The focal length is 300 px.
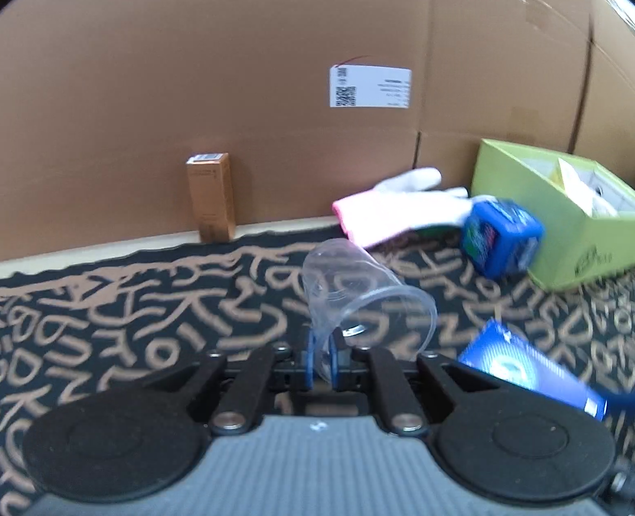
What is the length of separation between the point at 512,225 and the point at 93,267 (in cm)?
36.5

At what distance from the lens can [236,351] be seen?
0.558 feet

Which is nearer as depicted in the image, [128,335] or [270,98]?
[128,335]

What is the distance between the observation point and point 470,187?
34.4cm

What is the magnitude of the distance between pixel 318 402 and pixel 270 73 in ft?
0.803

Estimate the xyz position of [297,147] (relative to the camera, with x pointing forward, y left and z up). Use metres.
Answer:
(0.265, 0.018, 0.101)

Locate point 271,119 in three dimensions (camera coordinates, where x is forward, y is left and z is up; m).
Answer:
(0.244, 0.040, 0.121)

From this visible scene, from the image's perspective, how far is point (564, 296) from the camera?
0.697ft

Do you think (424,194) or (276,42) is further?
(424,194)

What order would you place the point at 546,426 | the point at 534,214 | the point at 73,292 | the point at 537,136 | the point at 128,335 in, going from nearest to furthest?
1. the point at 546,426
2. the point at 128,335
3. the point at 73,292
4. the point at 534,214
5. the point at 537,136

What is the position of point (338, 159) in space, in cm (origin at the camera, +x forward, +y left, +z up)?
(28.3, -2.0, 9.5)

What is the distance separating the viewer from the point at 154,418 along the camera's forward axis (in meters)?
0.055

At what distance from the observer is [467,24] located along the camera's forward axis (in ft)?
0.709

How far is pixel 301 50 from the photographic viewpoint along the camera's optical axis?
21.2 cm

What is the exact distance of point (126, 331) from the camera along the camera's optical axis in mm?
172

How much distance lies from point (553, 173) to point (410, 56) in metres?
0.199

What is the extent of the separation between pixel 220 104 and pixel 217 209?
9.2 centimetres

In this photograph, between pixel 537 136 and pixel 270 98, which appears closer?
pixel 270 98

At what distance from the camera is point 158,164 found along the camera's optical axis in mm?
237

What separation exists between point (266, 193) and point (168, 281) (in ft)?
0.410

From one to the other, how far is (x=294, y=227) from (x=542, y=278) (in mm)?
249

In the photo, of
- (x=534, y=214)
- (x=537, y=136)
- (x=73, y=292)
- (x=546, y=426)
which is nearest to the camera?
(x=546, y=426)

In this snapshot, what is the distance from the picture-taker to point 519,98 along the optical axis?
28.3cm
